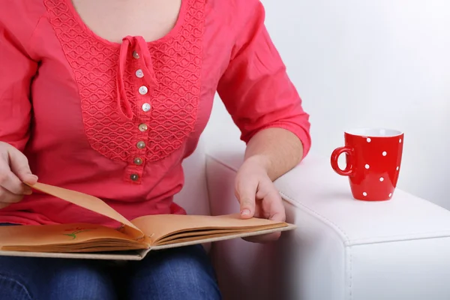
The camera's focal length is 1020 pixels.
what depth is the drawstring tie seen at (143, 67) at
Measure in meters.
Maybe 1.48 meters.

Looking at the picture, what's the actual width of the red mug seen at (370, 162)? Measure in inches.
About 4 inches across.

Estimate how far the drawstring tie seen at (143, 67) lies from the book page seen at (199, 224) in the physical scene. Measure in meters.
My estimate is 0.28 meters.

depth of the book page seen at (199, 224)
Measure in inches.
I'd estimate 52 inches.

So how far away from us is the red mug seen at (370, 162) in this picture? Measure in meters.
1.41 meters from the camera.

